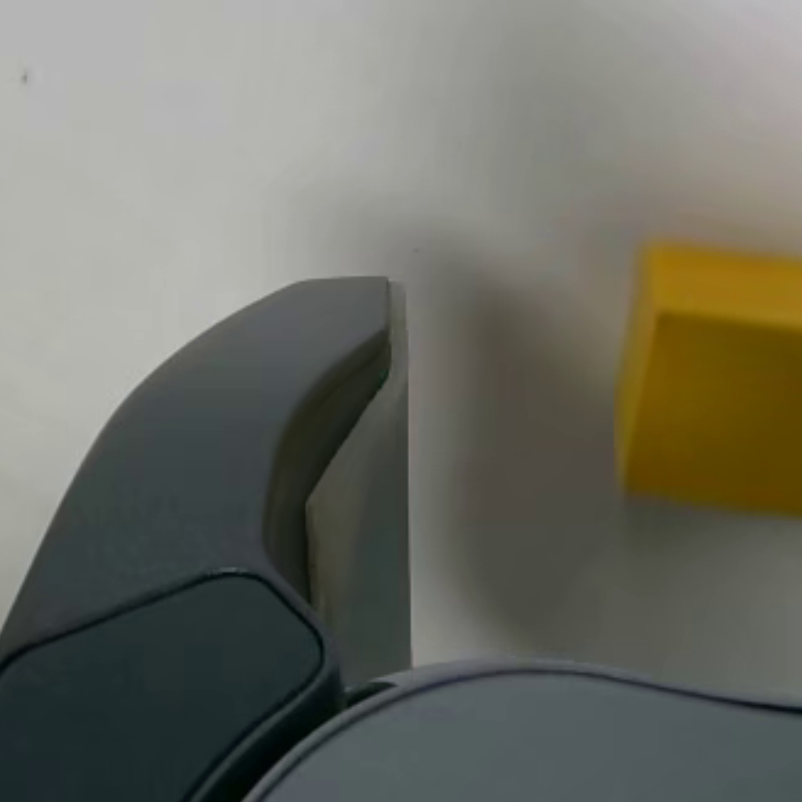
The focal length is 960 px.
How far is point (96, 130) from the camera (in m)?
0.214
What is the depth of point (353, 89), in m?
0.199
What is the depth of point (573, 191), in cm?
20.1
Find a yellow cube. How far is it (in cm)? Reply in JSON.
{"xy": [751, 348], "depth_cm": 17.3}
